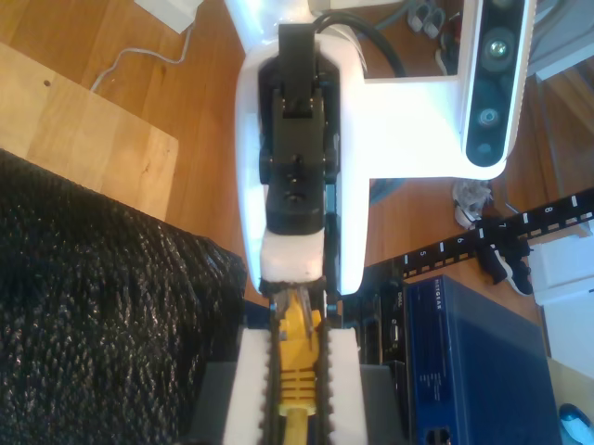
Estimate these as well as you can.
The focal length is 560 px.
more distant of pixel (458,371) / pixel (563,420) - pixel (563,420)
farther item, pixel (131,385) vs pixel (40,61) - pixel (40,61)
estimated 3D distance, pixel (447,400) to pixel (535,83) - 395.4cm
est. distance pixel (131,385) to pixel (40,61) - 130.7cm
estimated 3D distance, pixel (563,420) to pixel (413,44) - 304.1cm
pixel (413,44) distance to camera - 342.8cm
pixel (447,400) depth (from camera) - 50.9cm
